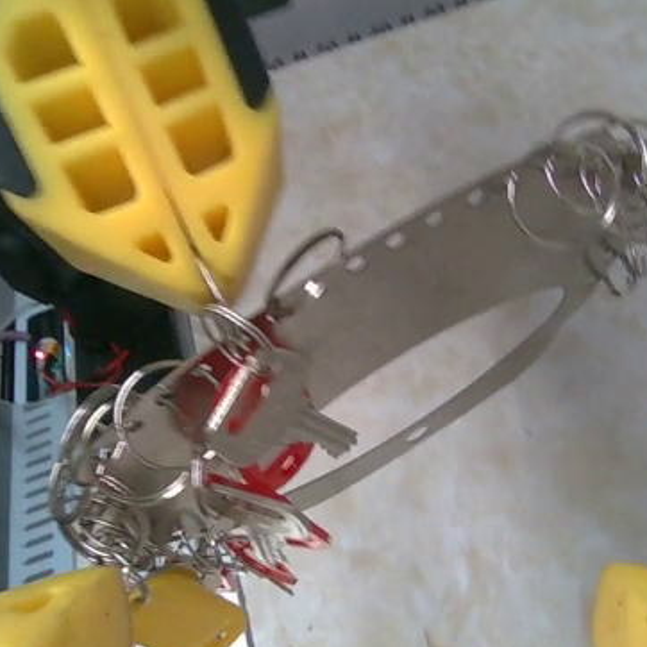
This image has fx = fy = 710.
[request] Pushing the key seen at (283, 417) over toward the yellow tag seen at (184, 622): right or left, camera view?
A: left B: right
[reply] A: left
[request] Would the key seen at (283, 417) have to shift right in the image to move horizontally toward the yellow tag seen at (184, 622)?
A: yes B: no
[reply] B: no
